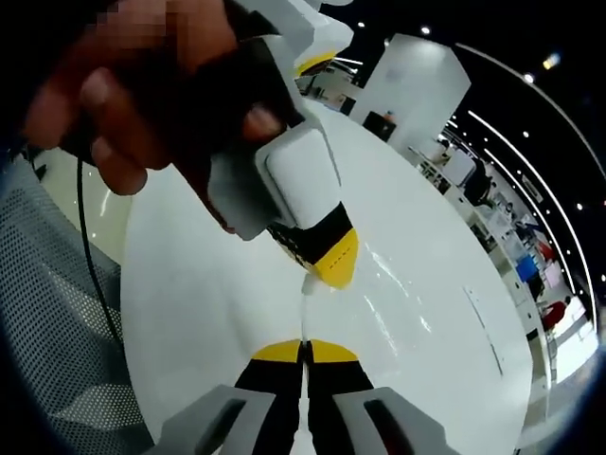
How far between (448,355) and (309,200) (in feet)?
1.086

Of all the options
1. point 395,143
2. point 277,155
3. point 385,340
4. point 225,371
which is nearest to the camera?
point 277,155

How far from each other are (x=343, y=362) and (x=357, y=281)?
17.4cm

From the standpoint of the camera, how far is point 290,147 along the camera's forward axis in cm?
4.5

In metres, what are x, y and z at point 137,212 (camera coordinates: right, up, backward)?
(-0.204, 0.036, -0.181)

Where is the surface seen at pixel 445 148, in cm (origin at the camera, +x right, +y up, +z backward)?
(156.7, 103.8, -160.8)

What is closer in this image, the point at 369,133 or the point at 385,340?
the point at 385,340

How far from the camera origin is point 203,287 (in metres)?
0.167

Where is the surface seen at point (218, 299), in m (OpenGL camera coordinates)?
(-0.078, -0.052, -0.166)

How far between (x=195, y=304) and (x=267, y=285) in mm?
75

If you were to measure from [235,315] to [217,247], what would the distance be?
7.7cm

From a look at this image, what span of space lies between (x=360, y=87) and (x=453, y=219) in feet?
7.509

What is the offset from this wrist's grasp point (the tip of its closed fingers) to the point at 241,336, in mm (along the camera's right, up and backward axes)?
(-64, -26, -25)

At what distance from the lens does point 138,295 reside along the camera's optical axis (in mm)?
131

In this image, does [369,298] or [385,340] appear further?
[369,298]

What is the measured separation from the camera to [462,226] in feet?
2.265

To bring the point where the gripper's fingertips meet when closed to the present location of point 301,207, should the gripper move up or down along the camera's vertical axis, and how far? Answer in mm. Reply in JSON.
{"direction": "up", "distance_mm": 65}

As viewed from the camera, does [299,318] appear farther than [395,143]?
No

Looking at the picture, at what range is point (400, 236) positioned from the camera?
36.8cm

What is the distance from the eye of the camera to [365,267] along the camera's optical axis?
269mm

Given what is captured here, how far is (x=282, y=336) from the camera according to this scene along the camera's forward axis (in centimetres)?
16.7

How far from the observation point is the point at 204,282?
0.559 feet

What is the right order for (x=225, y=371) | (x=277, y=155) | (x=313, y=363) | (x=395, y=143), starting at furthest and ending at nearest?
(x=395, y=143)
(x=225, y=371)
(x=313, y=363)
(x=277, y=155)

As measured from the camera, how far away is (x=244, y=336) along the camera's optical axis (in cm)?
15.4

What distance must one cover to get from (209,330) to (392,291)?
0.235m

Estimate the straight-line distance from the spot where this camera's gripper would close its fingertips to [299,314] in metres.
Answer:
0.064

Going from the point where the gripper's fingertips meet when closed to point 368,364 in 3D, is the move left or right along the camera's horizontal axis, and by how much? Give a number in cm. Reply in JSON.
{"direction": "right", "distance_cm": 5.7}
